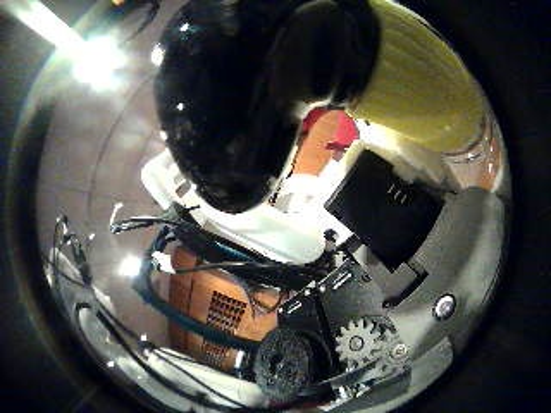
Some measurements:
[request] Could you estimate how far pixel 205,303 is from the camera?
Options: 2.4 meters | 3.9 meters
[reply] 2.4 meters
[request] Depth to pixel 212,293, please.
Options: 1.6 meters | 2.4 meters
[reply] 2.4 meters
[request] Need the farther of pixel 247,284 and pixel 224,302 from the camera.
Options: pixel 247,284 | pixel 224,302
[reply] pixel 224,302
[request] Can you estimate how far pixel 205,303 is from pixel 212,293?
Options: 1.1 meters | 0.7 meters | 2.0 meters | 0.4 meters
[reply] 0.4 meters
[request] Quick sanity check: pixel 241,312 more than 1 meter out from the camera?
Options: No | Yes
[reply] Yes
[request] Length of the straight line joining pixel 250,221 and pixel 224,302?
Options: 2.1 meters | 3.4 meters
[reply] 3.4 meters
